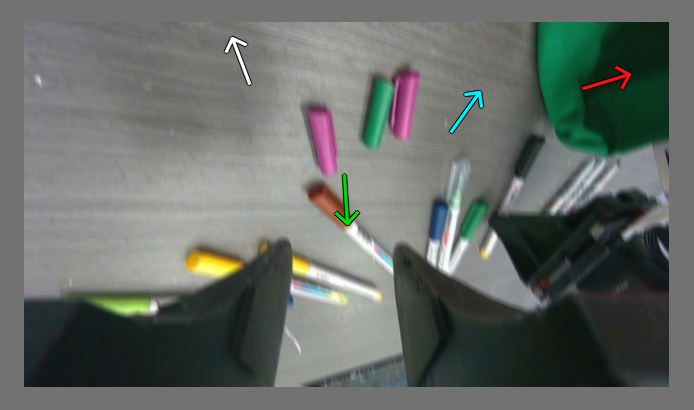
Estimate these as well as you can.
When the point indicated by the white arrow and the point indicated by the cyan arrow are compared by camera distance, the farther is the point indicated by the cyan arrow.
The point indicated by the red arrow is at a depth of twenty-six centimetres.
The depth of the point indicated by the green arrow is twenty-three centimetres.
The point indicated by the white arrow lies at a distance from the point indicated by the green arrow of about thirteen centimetres.
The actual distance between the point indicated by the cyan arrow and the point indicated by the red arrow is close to thirteen centimetres.
